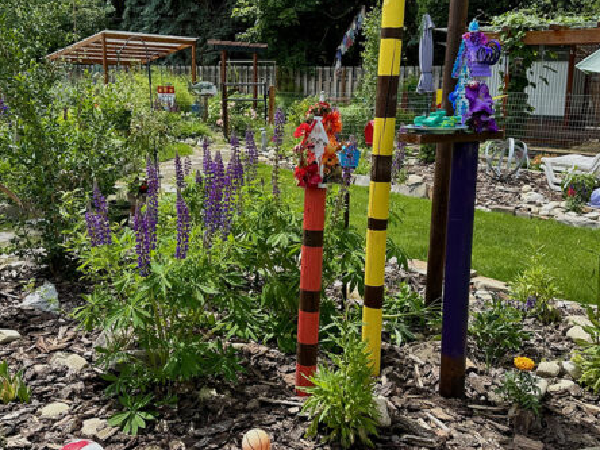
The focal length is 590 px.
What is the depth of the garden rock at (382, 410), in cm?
252.3
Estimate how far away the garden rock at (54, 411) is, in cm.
268.0
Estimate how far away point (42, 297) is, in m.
3.762
